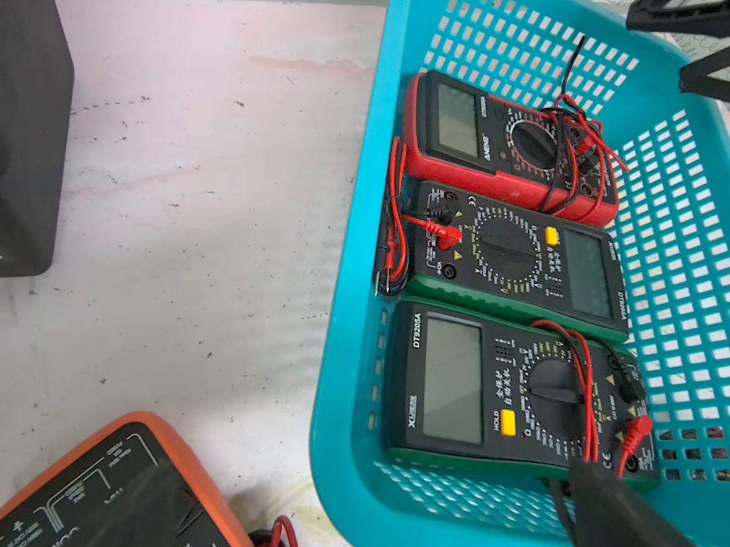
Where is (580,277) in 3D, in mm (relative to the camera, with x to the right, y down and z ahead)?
(159, 2, 303)

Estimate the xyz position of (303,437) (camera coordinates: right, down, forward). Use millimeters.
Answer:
(-34, 84, 235)

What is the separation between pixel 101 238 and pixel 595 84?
0.390m

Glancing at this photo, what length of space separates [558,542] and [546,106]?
33.1 centimetres

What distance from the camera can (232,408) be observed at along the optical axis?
230 millimetres

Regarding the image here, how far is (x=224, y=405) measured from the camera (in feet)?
0.753

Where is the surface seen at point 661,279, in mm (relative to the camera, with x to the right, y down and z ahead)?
(215, 3, 297)

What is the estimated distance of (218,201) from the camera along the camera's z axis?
27.3cm

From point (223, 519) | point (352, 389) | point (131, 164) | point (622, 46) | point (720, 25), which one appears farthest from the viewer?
point (622, 46)

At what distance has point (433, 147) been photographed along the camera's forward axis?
29.4 cm

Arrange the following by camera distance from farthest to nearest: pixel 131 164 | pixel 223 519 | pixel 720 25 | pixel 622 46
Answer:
1. pixel 622 46
2. pixel 131 164
3. pixel 720 25
4. pixel 223 519

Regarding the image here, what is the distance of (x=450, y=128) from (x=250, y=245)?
16.8 cm

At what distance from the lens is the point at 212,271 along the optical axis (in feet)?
0.836

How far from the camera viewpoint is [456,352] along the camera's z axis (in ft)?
0.815

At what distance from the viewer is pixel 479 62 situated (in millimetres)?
341

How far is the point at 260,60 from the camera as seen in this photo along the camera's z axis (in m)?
0.329

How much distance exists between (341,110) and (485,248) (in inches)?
6.19

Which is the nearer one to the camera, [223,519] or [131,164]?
[223,519]

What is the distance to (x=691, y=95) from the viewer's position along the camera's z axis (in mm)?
315

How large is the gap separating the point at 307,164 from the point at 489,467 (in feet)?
0.719

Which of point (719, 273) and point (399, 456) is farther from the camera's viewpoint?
point (719, 273)

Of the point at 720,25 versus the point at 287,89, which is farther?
the point at 287,89

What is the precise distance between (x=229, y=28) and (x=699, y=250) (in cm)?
38.3
